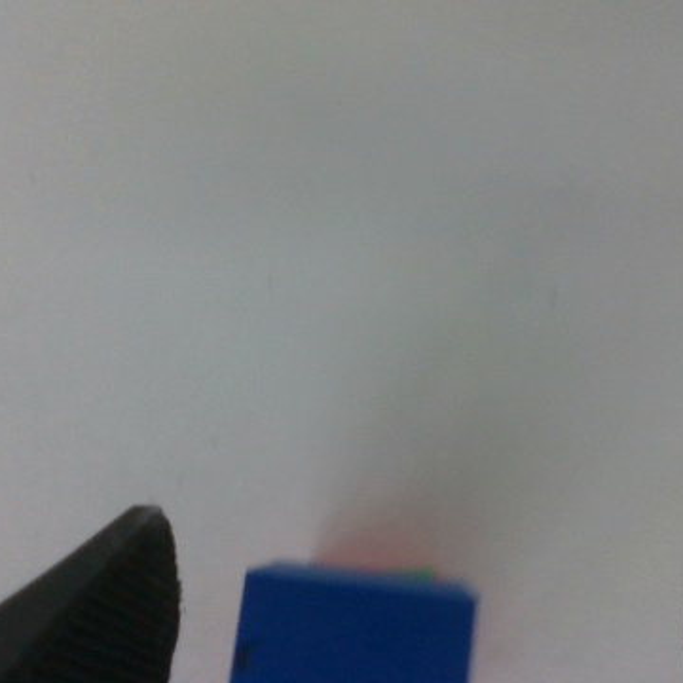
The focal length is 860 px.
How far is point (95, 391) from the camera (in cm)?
33.4
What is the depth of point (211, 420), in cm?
33.1
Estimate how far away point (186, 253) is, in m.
0.348
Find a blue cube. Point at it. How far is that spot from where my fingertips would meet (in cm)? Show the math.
Where the fingertips would meet: pixel (427, 577), depth ≈ 11.9 cm
Blue cube: pixel (355, 621), depth ≈ 20.7 cm
Forward = object depth - fingertip depth = 20.7 - 11.9 = 8.8 cm
Right of the fingertips ≈ -1.2 cm
Down from the fingertips ≈ 3.4 cm
Total distance = √(forward² + right² + down²) = √(8.8² + (-1.2)² + 3.4²) = 9.5 cm
